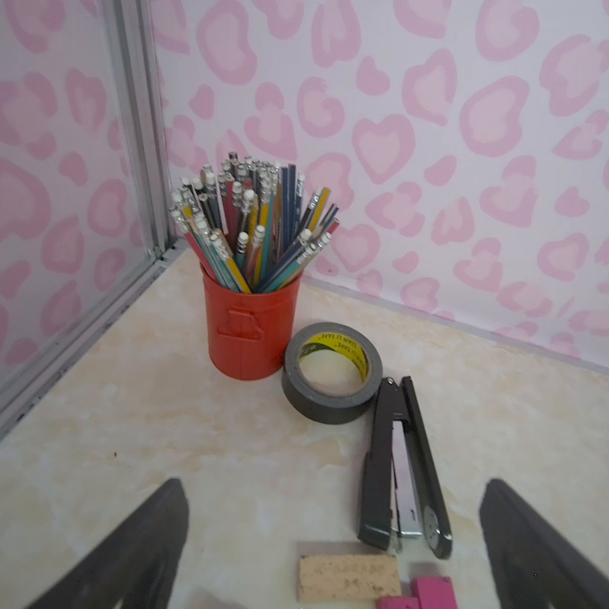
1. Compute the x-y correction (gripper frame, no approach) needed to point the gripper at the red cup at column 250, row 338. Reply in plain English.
The alignment correction needed for the red cup at column 250, row 338 in the tool frame is 0.079m left and 0.087m down.
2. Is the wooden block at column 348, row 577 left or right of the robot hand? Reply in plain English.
That's right.
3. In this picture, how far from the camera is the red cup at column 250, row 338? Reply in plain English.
0.324m, roughly.
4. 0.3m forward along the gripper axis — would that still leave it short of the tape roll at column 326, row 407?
no
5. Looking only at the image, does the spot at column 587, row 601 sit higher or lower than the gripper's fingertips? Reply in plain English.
The spot at column 587, row 601 is lower in the image.
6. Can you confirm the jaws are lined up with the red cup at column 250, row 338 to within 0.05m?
no
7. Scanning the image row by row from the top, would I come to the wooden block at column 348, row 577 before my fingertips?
No.
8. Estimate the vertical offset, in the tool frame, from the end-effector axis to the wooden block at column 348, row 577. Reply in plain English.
Go 0.193m down.
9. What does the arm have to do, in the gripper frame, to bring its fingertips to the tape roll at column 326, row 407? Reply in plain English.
Move the gripper 0.007m left, 0.146m down and 0.188m forward.
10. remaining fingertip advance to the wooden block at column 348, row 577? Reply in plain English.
0.075m forward.
